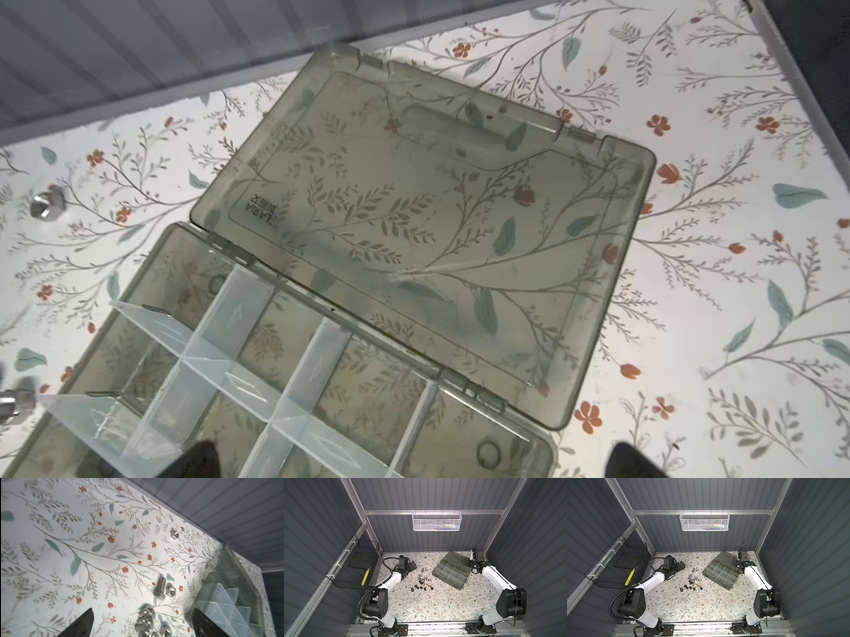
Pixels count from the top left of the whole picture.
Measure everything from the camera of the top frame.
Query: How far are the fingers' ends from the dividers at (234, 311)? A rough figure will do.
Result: Distance is 9 in.
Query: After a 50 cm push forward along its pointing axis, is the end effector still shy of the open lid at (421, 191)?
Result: no
